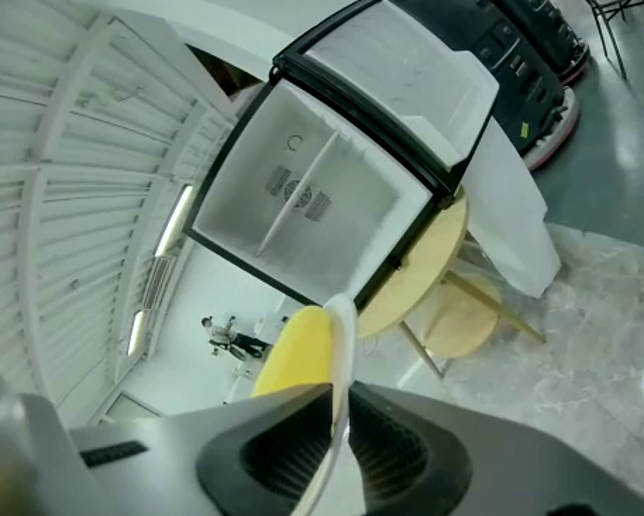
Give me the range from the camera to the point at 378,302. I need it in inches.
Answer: 19.6in
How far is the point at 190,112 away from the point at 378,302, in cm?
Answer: 312.9cm
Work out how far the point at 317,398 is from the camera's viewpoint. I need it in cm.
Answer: 8.6cm
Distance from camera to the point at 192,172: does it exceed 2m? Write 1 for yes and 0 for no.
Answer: 1
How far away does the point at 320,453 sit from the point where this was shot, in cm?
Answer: 8.3cm
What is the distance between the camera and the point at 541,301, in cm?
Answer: 62.5cm
